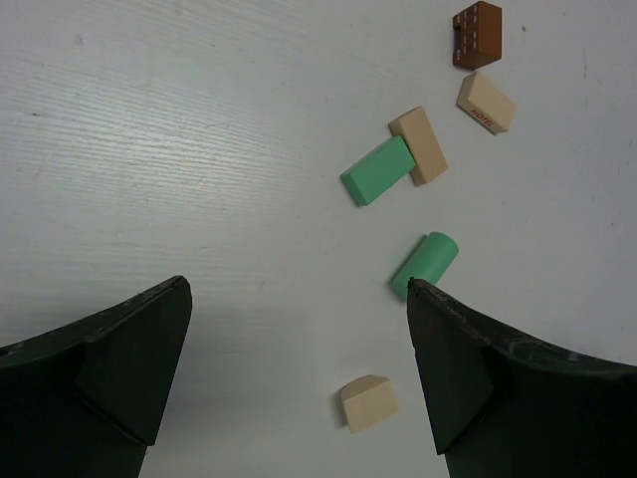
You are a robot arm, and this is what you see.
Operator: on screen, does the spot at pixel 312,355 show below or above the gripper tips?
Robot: The spot at pixel 312,355 appears below the gripper tips in the picture.
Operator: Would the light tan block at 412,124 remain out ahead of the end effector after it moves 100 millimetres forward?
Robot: yes
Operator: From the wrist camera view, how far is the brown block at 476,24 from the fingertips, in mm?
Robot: Roughly 312 millimetres.
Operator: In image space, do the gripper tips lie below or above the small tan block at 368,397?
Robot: The gripper tips appear above the small tan block at 368,397 in the photo.
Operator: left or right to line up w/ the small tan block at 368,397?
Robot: Right, I think.
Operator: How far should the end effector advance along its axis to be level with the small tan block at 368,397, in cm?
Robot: Roughly 2.1 centimetres ahead of the tips.
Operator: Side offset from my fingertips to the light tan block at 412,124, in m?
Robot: 0.088 metres to the right.
